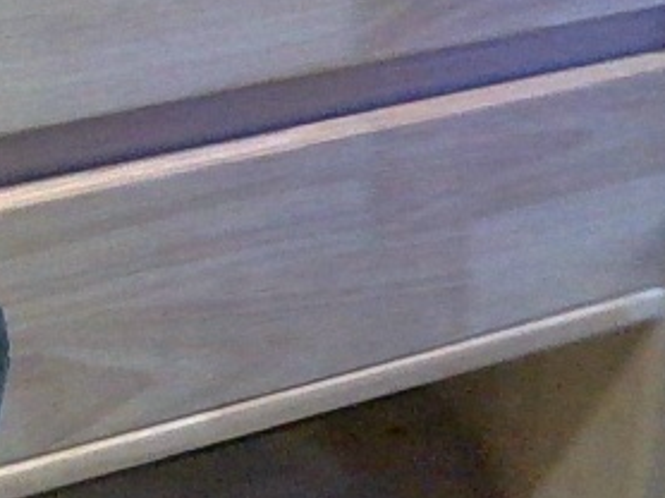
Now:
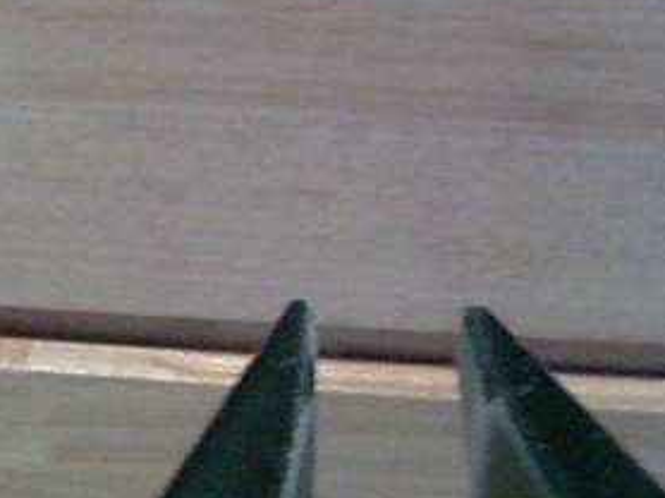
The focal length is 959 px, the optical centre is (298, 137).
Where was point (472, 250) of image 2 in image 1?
[83, 24]
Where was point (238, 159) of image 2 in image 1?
out of view
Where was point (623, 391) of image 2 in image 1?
[258, 141]
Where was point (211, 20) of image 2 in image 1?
out of view
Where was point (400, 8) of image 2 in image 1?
out of view
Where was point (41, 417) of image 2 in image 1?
out of view
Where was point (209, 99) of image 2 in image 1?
out of view
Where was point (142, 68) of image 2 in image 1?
out of view
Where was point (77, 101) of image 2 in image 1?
out of view
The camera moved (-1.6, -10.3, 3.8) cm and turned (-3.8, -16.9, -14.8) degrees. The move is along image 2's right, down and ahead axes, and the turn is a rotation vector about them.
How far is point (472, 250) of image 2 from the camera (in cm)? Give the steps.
In image 1: (83, 24)
Lens distortion: small
Without the rotation = (83, 24) rotated by (3.8, 16.9, 14.8) degrees = (410, -53)
Disparity in y = -53 - 250 = -303 px
Pixels from centre = -53 - 137 = -190 px
Depth = (focal length * move down - pixels from centre * move ahead) / disparity = (959 * (-10.3) - (-190) * 3.8) / (-303) = (-9877.7 - (-722)) / (-303) = -9155.7 / (-303) = 30.2 cm
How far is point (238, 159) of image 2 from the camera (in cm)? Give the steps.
In image 1: out of view, so can't triangulate
Depth by eye ≈ 29.0 cm
